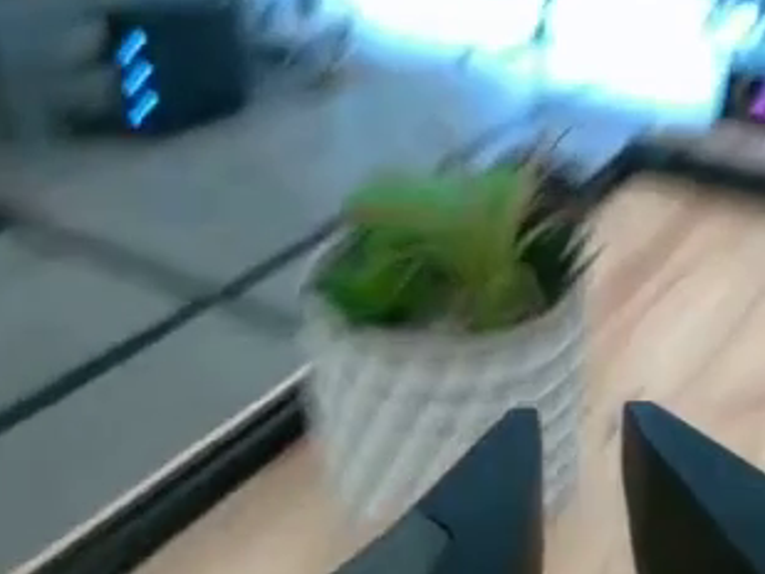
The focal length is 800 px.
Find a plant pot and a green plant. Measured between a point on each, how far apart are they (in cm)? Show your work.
Plant pot: at (412, 389), depth ≈ 32.9 cm
Green plant: at (461, 251), depth ≈ 32.1 cm
Gap across the image ≈ 6.0 cm
Depth gap = 32.9 − 32.1 = 0.8 cm
Total distance = √(gap across the image² + depth gap²) = √(6.0² + 0.8²) = 6.1 cm
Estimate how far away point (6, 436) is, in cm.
169.9
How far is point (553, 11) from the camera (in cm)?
367.9
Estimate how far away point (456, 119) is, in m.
3.384
